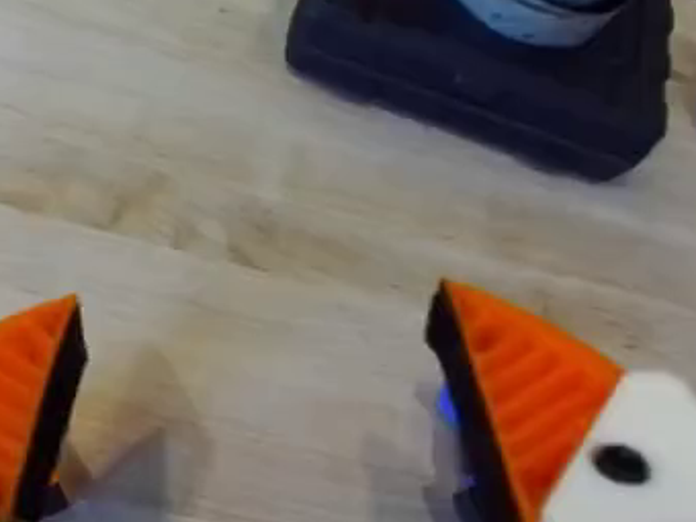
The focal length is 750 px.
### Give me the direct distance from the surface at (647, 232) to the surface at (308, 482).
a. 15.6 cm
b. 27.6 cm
b. 27.6 cm

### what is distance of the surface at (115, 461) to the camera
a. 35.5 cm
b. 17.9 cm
a. 35.5 cm

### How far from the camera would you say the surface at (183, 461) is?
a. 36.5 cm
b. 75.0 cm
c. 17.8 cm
a. 36.5 cm

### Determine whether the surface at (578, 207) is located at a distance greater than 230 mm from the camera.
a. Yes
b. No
a. Yes

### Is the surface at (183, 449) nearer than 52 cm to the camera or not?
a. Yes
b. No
a. Yes

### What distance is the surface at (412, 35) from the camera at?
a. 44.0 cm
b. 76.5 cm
a. 44.0 cm

